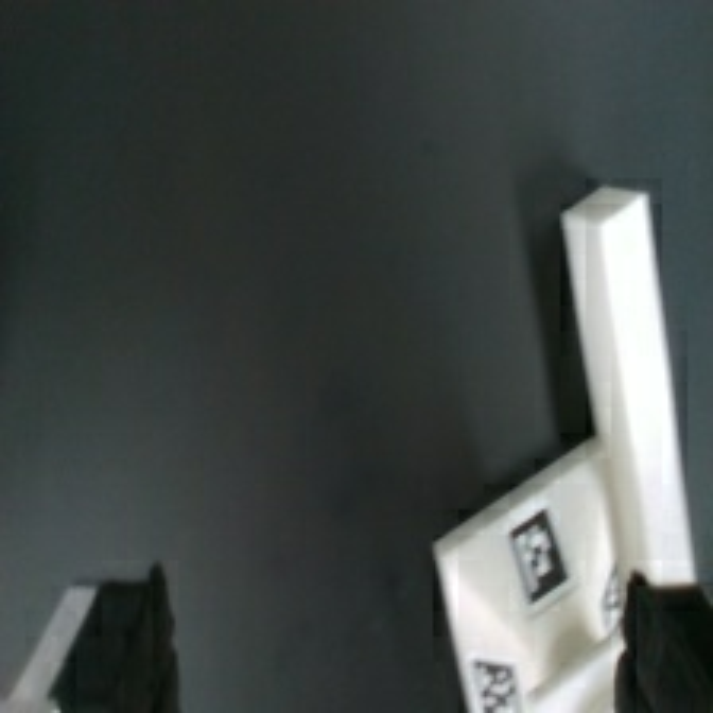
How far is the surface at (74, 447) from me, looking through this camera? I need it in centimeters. 21.8 centimeters.
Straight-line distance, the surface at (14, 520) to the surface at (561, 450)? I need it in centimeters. 25.2 centimeters.
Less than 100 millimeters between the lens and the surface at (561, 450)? No.
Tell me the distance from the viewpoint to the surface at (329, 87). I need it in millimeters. 212 millimeters.
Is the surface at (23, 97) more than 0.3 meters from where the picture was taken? No.
